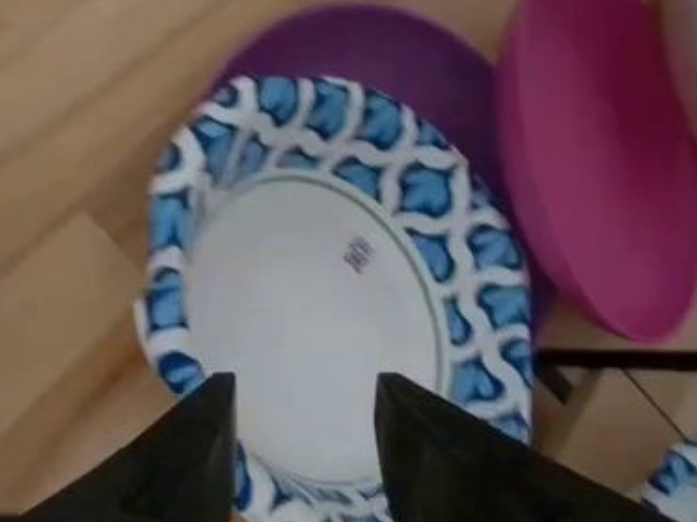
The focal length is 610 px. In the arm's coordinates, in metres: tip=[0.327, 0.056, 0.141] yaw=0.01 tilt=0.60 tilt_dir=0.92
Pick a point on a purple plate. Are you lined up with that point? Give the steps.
Purple plate: pixel (375, 45)
Where the gripper would land if lowered vertically: (146, 389)
Error right in the image ≈ 0.094 m
Error up in the image ≈ 0.152 m
Image right, in the arm's axes = (cos(yaw), sin(yaw)) = (cos(0.01), sin(0.01)) = (1.000, 0.010)
Image up, in the arm's axes = (-sin(yaw), cos(yaw)) = (-0.010, 1.000)
Move = error right · image right + error up · image up = 0.094 · (1.000, 0.010) + 0.152 · (-0.010, 1.000) = (0.092, 0.153) m
New position = tip + move = (0.327, 0.056) + (0.092, 0.153) = (0.419, 0.209) m
Length of the move = √(0.092² + 0.153²) = 0.179 m
Lined up (within 0.02 m)? 0.179 ≥ 0.02, so no
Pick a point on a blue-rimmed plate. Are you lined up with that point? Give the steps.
Blue-rimmed plate: pixel (338, 265)
Where the gripper would land if lowered vertically: (146, 389)
Error right in the image ≈ 0.083 m
Error up in the image ≈ 0.055 m
Image right, in the arm's axes = (cos(yaw), sin(yaw)) = (cos(0.01), sin(0.01)) = (1.000, 0.010)
Image up, in the arm's axes = (-sin(yaw), cos(yaw)) = (-0.010, 1.000)
Move = error right · image right + error up · image up = 0.083 · (1.000, 0.010) + 0.055 · (-0.010, 1.000) = (0.082, 0.056) m
New position = tip + move = (0.327, 0.056) + (0.082, 0.056) = (0.409, 0.112) m
Length of the move = √(0.082² + 0.056²) = 0.099 m
Lined up (within 0.02 m)? 0.099 ≥ 0.02, so no
